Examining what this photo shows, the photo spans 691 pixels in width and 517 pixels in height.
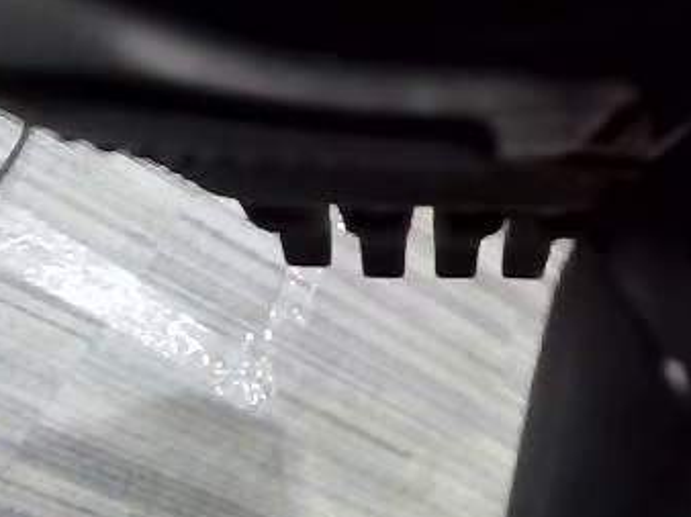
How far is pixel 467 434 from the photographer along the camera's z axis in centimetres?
78.2

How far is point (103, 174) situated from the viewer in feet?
2.346

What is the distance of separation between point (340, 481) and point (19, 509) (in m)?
0.300

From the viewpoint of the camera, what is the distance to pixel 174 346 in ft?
2.174

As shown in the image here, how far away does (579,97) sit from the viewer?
4.5 centimetres

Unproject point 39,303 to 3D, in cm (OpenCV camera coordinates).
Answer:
(-28.7, 4.6, 62.7)

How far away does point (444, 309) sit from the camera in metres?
0.864

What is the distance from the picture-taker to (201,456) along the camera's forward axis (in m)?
0.625

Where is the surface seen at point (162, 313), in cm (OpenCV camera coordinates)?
(-18.9, 6.0, 67.3)

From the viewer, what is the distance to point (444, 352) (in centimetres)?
82.6

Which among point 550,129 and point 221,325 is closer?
point 550,129

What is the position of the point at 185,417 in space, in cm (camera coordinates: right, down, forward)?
(-16.0, 16.3, 63.4)

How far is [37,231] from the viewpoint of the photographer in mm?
657

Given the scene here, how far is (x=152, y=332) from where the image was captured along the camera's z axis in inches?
25.97

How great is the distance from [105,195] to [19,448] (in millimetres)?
273

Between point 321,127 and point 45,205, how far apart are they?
0.693m

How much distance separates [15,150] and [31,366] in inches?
9.01

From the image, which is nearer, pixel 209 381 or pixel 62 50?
pixel 62 50

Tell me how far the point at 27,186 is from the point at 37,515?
0.321 meters

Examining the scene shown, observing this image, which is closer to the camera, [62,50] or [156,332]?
[62,50]

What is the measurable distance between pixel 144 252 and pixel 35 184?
0.118m
